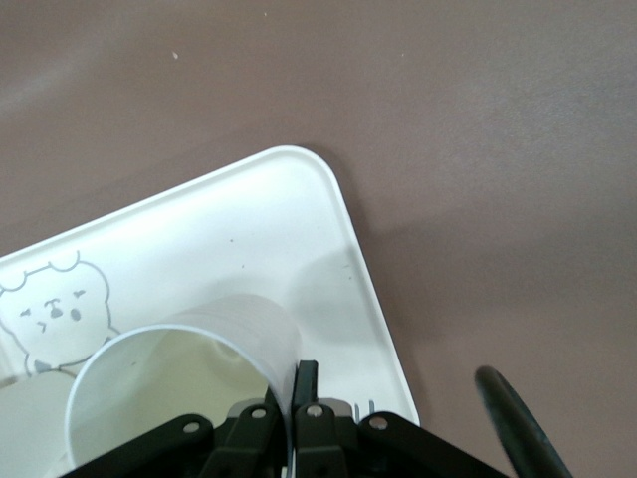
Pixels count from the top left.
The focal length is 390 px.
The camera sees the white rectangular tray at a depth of 25.2 centimetres.
